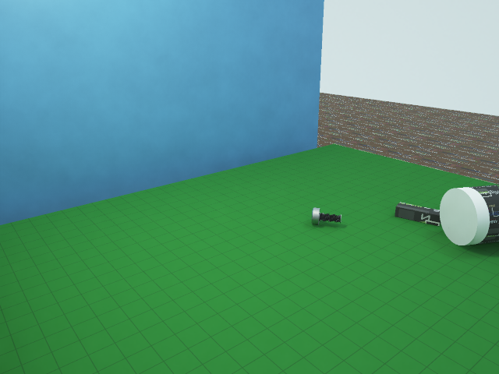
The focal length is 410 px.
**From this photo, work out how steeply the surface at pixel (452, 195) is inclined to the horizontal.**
90 deg

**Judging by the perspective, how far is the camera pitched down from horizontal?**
20 deg

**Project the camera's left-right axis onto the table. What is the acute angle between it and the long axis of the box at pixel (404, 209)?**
34 deg

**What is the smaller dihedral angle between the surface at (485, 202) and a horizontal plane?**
41 deg

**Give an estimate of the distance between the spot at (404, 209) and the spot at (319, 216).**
5 inches

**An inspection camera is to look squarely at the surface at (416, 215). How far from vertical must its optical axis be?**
89 deg

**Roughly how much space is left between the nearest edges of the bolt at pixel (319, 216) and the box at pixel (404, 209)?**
3 inches

